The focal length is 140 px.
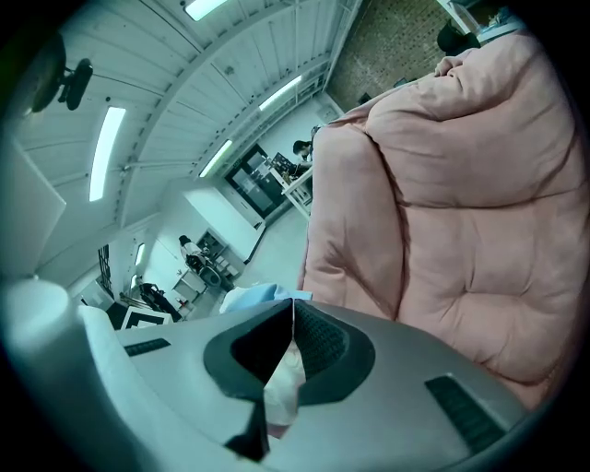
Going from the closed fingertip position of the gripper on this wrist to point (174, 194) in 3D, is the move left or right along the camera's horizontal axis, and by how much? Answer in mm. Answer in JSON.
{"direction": "left", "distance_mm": 2934}

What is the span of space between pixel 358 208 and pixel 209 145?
4.104 meters

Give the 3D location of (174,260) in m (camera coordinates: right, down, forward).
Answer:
(-3.634, 0.793, 3.427)

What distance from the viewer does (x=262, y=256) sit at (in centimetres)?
300.8

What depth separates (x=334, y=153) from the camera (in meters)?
0.247

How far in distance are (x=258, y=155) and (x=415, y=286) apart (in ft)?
17.097

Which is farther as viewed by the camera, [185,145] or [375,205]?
[185,145]

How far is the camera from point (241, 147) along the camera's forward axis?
4.003 metres

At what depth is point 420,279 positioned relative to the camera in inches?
7.59

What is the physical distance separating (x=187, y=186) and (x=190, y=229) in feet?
3.655

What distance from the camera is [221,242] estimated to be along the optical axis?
3122 mm

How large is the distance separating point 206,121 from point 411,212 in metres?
3.514

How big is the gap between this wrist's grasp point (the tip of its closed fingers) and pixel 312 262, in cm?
16.2

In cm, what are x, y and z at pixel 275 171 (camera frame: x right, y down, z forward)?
(-25.5, -81.3, 172.0)

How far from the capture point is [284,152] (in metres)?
4.127

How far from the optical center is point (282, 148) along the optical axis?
13.371 feet

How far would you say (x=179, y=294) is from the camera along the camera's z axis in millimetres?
3592

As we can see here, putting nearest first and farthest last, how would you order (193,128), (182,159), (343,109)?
(193,128) < (182,159) < (343,109)

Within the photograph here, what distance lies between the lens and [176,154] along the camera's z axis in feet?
7.035

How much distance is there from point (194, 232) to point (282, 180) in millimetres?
2758

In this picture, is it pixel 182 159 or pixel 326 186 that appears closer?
pixel 326 186

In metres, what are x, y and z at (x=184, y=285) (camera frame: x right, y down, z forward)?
(-3.374, 1.569, 3.498)

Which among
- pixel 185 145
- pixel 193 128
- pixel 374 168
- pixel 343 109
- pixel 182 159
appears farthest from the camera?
pixel 343 109

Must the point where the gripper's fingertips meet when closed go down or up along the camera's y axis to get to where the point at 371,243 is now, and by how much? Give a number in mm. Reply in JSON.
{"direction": "up", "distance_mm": 37}

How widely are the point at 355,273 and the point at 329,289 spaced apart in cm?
5.4

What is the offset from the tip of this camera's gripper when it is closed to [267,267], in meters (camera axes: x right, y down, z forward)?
(-0.467, 0.537, 2.285)

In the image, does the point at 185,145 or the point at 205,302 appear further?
the point at 205,302
